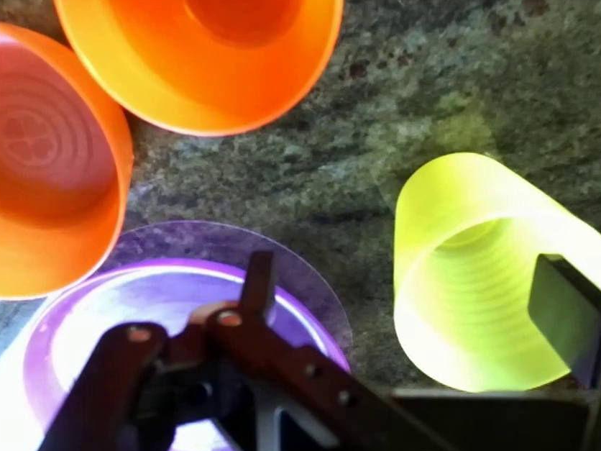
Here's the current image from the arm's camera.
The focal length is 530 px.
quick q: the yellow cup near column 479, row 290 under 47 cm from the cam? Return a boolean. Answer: true
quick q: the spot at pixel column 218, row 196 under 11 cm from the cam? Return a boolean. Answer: false
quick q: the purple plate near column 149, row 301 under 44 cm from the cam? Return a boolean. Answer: true
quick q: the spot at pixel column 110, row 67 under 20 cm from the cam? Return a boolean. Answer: true
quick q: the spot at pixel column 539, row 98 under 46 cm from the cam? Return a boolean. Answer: true
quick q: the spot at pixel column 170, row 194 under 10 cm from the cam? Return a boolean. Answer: false
